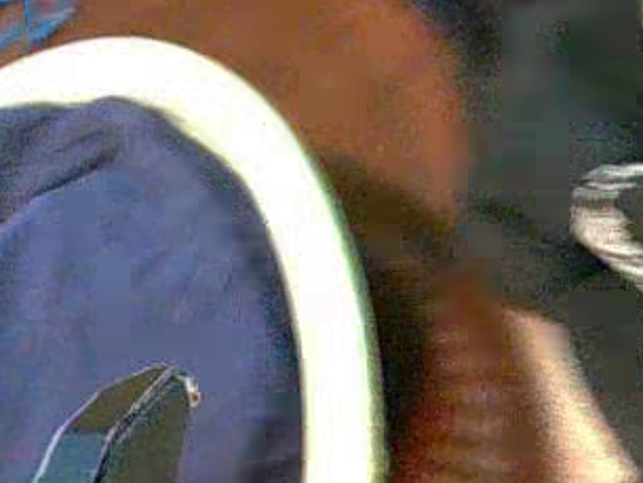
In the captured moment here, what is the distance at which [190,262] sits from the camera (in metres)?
0.268

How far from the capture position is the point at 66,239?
297 millimetres

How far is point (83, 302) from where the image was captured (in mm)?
284

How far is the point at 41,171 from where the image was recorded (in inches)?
12.51

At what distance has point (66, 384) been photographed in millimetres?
281

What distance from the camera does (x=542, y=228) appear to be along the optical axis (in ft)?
0.686

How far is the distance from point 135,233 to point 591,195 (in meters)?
0.151

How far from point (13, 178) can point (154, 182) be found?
66mm

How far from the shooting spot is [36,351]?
289 mm

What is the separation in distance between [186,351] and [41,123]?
0.113m

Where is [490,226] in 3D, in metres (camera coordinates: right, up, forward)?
(0.046, 0.004, 0.232)

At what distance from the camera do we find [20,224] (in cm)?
31.0

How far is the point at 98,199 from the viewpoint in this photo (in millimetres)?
299

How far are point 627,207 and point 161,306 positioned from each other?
143mm

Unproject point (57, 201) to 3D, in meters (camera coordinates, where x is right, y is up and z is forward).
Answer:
(-0.092, 0.014, 0.307)

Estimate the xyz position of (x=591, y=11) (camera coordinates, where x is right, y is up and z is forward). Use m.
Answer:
(0.064, 0.055, 0.204)
